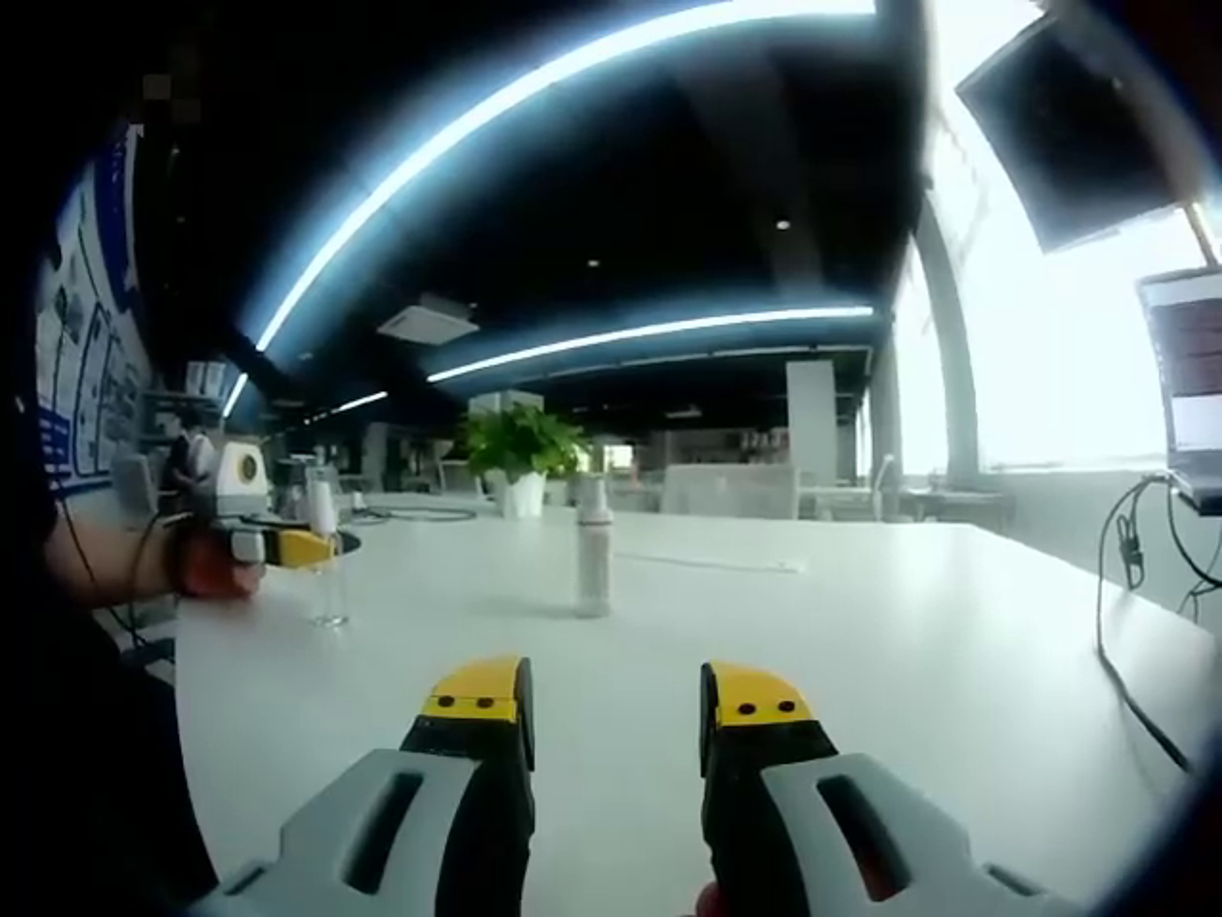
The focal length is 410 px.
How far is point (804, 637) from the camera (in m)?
0.272
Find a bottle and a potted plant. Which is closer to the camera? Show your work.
Bottle: pixel (592, 501), depth ≈ 33.4 cm
Potted plant: pixel (524, 444), depth ≈ 102.2 cm
Depths: 33.4 < 102.2
Answer: bottle
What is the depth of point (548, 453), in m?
1.050
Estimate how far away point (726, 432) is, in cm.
503.1
